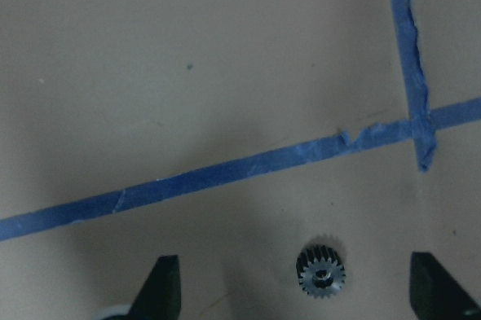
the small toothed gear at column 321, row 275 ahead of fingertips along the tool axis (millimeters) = 15
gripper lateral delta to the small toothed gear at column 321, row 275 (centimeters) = right: 1.5
